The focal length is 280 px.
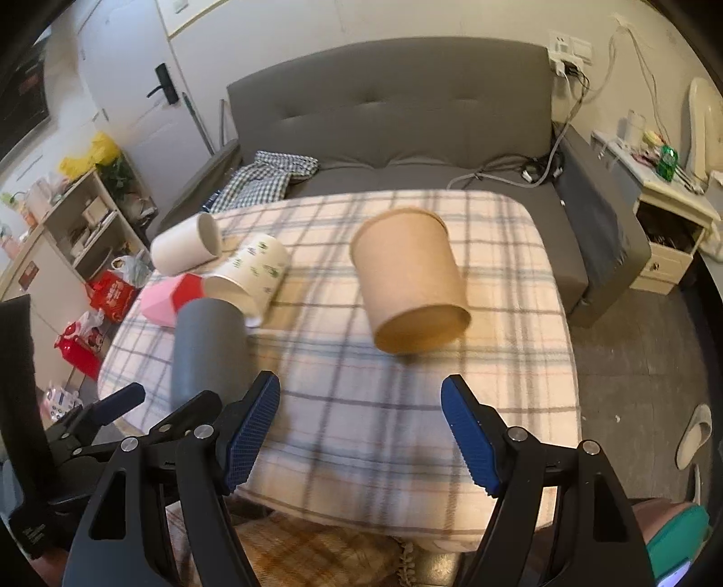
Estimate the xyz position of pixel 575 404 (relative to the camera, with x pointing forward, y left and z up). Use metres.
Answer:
(0.161, -0.169, -0.080)

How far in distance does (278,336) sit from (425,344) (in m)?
0.14

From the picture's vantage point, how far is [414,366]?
0.22 metres

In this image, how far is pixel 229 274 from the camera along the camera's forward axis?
0.23 meters

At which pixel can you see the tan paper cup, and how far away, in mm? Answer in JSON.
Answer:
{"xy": [408, 281], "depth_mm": 176}

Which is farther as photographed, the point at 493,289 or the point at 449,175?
the point at 449,175

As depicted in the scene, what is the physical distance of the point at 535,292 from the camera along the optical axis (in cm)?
23.2

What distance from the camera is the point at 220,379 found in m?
0.18

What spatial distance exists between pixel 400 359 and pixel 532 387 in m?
0.11

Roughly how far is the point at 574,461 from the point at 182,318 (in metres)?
0.26

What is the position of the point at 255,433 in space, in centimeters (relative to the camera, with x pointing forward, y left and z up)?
(8.3, 3.6, -4.4)

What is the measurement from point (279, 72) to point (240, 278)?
0.92 m

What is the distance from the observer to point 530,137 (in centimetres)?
63.0

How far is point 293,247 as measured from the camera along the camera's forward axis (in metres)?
0.34

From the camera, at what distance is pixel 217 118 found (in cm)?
93.5

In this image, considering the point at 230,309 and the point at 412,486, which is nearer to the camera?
the point at 412,486

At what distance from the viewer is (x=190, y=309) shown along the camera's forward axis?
8.00 inches

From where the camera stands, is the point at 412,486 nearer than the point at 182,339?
Yes
